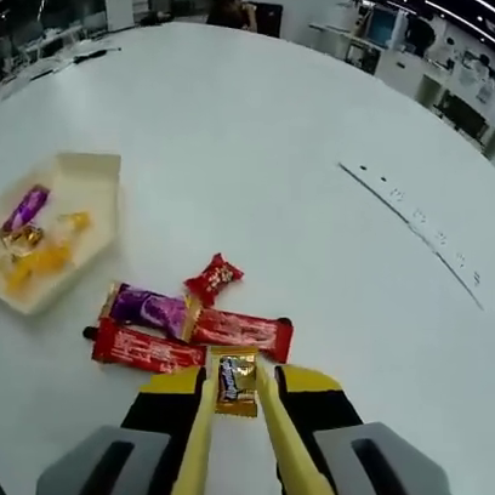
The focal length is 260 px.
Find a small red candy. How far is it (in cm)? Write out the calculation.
Location: (205, 285)
Opposite edges: (194, 297), (230, 264)
Size in pixels = √((230 - 194)² + (297 - 264)²) = 49 px
Actual size ≈ 4.2 cm
Depth = focal length × actual size / size in pixels = 260 × 4.2 / 49 = 22.3 cm
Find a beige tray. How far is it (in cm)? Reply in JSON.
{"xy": [81, 181], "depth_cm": 27.0}
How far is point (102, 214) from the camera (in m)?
0.245
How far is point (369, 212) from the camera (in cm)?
28.1
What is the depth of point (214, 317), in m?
0.193
